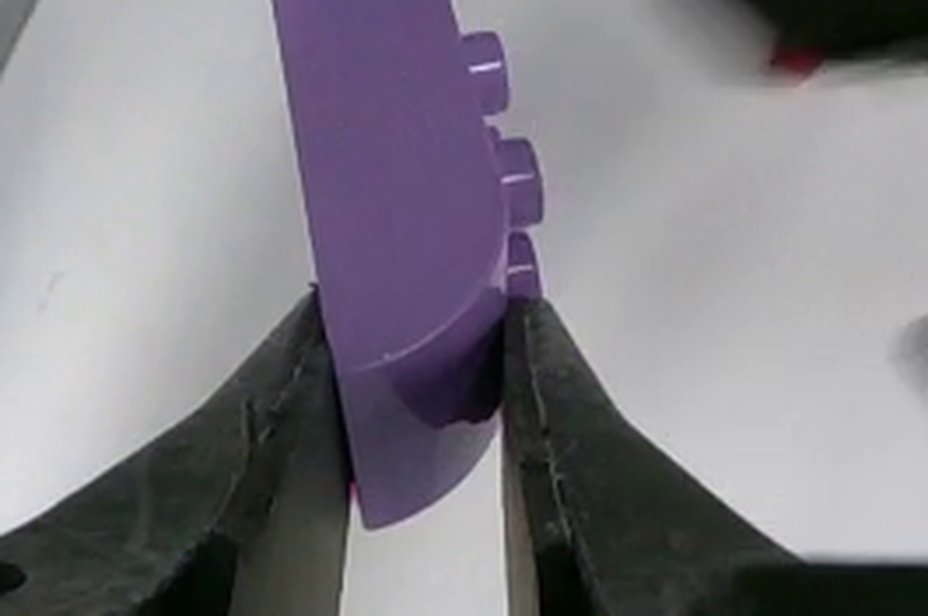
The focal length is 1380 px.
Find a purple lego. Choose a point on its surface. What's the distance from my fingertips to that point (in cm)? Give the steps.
Where the fingertips would meet: pixel (426, 320), depth ≈ 14.9 cm
Purple lego: pixel (383, 194), depth ≈ 13.5 cm
Forward = object depth − fingertip depth = 13.5 − 14.9 = -1.4 cm
Right of the fingertips ≈ -0.4 cm
Down from the fingertips ≈ -1.4 cm
Distance = √(forward² + right² + down²) = √((-1.4)² + (-0.4)² + (-1.4)²) = 2.0 cm
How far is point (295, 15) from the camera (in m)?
0.151
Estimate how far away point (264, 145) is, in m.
0.354
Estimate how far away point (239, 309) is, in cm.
36.2
